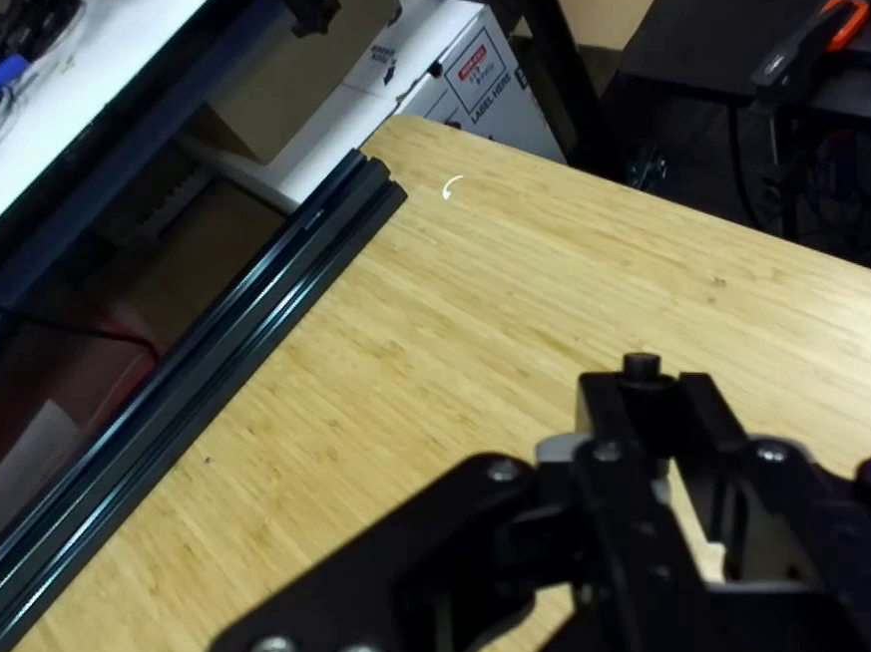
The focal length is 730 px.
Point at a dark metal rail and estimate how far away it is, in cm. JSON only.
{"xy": [180, 401], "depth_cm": 56.6}
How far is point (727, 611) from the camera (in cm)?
9.0
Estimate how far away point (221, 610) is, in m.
0.48
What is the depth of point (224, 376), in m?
0.58
